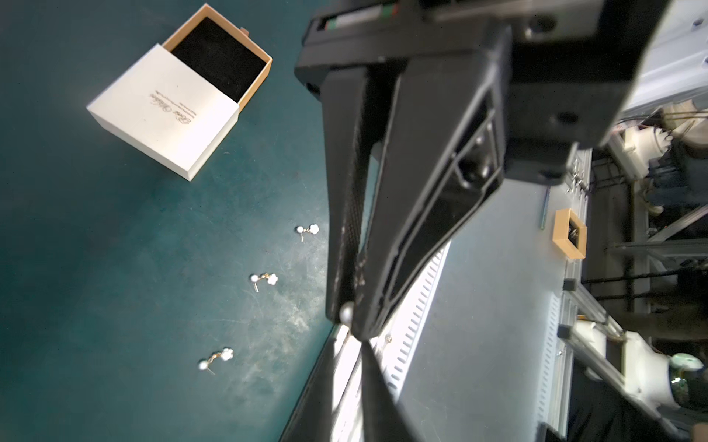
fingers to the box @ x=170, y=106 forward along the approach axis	205 millimetres
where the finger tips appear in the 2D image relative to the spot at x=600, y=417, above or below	above
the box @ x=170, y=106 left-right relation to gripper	left
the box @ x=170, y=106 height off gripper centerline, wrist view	up by 65 millimetres
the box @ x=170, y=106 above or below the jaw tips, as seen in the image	above
